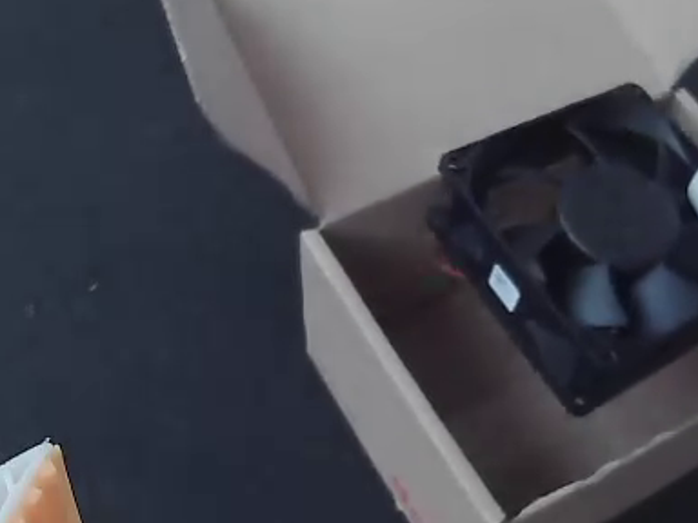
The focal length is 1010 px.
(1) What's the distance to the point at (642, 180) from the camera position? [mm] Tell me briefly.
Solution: Somewhere near 321 millimeters.
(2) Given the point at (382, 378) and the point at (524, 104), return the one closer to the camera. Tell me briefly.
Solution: Going with the point at (382, 378).
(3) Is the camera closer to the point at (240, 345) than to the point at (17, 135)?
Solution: Yes.
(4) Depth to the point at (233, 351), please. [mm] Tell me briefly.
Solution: Looks like 428 millimeters.
